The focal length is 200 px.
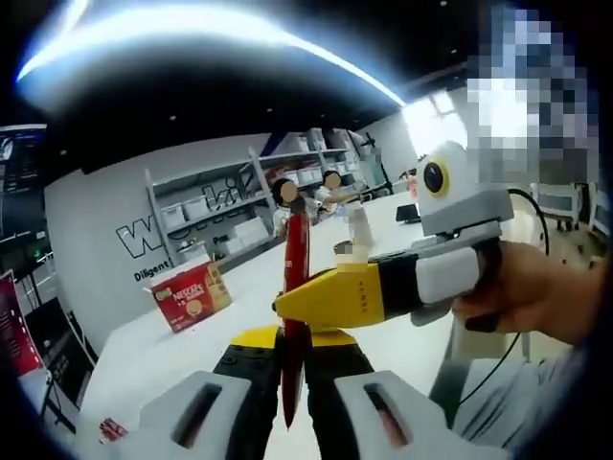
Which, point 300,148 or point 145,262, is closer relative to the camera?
point 145,262

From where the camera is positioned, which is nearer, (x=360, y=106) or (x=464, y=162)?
(x=464, y=162)

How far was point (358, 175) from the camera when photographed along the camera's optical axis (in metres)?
4.69

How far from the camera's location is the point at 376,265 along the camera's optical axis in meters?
0.08

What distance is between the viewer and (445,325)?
0.701ft

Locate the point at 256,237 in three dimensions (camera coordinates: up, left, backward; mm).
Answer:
(-63, 588, -2654)

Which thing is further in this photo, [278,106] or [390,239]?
[278,106]

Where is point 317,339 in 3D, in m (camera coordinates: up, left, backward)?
(-0.050, -0.008, -0.085)

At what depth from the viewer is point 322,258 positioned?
0.78 m

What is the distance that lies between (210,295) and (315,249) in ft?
1.74

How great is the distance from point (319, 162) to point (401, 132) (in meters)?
2.41

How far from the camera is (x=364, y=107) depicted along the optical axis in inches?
153.59

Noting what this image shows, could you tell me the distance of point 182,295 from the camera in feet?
1.77

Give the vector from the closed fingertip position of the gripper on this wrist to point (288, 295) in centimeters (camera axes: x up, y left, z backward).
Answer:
(2.3, 0.2, 4.0)

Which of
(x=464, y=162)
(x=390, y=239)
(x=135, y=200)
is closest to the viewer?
(x=464, y=162)

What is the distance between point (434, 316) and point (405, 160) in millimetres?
5202

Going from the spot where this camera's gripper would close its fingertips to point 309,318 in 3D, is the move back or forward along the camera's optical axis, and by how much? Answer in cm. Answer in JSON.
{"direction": "back", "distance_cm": 4.3}

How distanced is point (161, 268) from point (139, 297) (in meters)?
0.53

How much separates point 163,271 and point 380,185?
114.50 inches

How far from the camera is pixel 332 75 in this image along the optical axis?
7.821 feet

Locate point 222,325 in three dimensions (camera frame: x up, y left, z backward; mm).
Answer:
(-259, 217, -493)

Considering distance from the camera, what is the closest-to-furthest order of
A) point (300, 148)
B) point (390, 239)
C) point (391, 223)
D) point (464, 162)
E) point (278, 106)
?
point (464, 162) → point (390, 239) → point (391, 223) → point (278, 106) → point (300, 148)

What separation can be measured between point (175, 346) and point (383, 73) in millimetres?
4176

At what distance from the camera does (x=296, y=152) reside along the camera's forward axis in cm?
332.2

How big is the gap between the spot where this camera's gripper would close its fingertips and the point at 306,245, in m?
0.05

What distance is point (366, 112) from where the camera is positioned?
421.4 cm

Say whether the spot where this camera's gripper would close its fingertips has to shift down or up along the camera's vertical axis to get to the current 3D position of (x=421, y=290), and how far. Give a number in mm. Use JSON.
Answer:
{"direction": "up", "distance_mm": 25}
